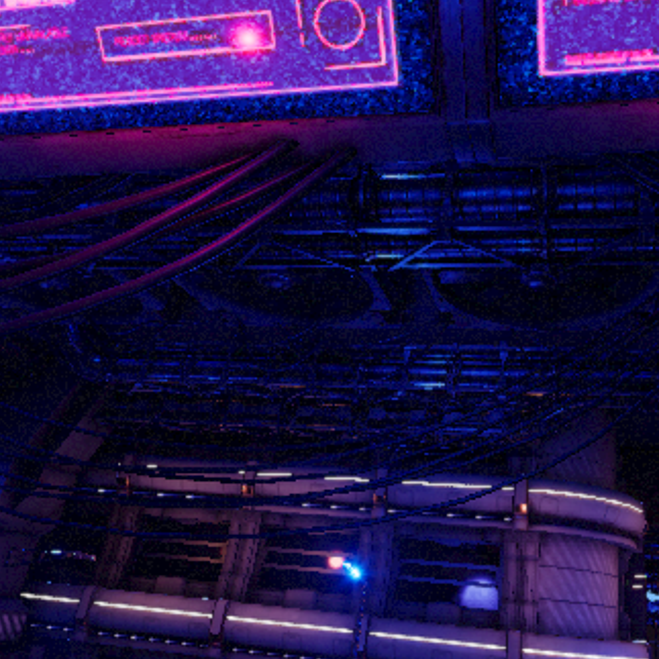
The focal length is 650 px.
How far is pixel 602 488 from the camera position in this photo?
2118 cm

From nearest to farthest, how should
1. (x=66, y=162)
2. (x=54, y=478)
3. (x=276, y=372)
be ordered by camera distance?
(x=66, y=162) → (x=276, y=372) → (x=54, y=478)

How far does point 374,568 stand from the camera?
22828mm

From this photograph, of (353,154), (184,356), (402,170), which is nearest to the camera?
(353,154)

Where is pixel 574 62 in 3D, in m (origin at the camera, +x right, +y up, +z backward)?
(1.72, 1.87, -4.24)

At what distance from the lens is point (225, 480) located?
576cm

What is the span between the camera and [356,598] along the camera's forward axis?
73.6 ft

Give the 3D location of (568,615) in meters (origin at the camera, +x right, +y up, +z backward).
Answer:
(7.77, -9.17, -20.35)

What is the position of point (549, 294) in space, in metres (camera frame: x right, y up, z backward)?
(5.00, 0.78, -13.98)

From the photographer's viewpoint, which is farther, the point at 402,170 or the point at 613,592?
the point at 613,592

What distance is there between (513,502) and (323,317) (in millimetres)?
9340

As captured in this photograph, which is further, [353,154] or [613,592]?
[613,592]

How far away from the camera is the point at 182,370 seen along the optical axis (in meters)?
18.6

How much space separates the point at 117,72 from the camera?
5575 millimetres

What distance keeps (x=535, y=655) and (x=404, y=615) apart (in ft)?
14.9

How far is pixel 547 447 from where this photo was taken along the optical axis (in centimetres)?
2230

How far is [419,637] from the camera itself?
2061 centimetres

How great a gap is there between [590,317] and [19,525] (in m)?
20.4

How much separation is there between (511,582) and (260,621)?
8.31m

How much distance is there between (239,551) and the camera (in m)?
24.8

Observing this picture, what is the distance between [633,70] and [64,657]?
27941 millimetres

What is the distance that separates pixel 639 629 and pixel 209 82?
28.6m
